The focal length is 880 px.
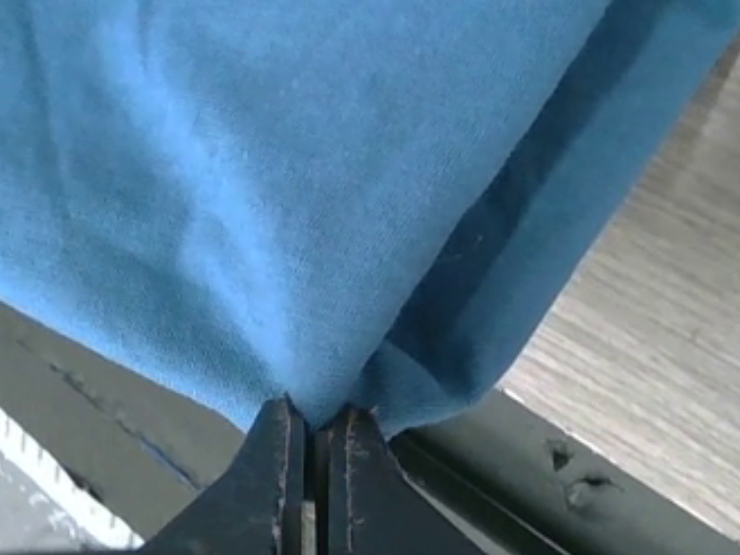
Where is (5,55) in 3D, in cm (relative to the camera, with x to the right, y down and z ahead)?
(-7.4, -4.5, 17.9)

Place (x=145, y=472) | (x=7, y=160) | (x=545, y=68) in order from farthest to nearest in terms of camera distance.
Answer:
(x=145, y=472) → (x=7, y=160) → (x=545, y=68)

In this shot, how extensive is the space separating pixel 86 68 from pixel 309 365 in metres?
0.080

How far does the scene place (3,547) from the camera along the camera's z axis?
1.311 ft

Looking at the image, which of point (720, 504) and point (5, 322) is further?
point (5, 322)

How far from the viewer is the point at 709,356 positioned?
0.629ft

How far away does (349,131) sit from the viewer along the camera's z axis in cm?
14.0

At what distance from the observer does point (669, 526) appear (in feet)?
0.701

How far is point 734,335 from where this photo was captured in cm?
18.7

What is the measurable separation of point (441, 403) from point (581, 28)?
6.2 cm

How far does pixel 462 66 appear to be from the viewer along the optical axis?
137 millimetres

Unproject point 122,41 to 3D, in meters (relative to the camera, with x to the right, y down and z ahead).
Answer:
(-0.047, -0.045, 0.167)

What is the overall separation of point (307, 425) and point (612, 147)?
72 millimetres

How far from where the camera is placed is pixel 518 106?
134mm

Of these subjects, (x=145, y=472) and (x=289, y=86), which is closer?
(x=289, y=86)

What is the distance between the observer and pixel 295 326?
134 millimetres

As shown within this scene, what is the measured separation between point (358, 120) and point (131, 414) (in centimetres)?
20.8

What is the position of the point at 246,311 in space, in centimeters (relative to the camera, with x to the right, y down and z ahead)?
(-2.1, 0.6, 14.5)

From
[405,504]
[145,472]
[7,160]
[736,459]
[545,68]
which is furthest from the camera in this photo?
[145,472]

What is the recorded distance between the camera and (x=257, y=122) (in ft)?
0.478

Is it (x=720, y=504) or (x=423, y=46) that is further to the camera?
(x=720, y=504)

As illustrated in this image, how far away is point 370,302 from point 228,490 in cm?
4.3
